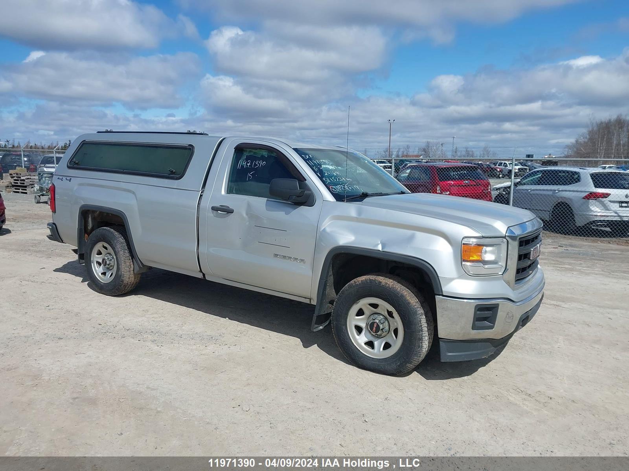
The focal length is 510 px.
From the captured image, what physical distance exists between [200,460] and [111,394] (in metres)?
1.18

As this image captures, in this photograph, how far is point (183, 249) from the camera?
18.2 feet

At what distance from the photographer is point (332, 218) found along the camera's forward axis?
14.9ft

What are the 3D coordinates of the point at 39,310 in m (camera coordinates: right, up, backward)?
(-3.17, -0.86, -5.88)

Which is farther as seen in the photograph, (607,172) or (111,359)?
(607,172)

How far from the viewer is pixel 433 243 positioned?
13.3 ft

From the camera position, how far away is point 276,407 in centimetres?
379

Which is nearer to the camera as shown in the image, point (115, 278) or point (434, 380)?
point (434, 380)

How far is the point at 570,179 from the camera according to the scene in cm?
1210

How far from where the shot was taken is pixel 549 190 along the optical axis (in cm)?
1241

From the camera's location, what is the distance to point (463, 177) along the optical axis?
12.5m

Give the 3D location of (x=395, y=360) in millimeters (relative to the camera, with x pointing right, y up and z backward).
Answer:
(676, -1038, -4254)

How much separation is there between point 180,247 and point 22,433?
253 cm

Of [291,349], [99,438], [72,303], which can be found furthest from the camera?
[72,303]

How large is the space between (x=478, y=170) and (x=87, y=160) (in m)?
9.49

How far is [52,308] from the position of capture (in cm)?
595

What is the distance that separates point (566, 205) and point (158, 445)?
11.5 metres

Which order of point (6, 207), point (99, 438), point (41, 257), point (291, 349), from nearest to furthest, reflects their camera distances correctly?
point (99, 438) → point (291, 349) → point (41, 257) → point (6, 207)

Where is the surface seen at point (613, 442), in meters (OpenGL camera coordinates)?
(2.02, -1.40, -3.45)

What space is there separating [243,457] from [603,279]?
688 centimetres

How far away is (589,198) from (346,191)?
8.95 meters

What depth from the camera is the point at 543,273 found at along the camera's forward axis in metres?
5.51
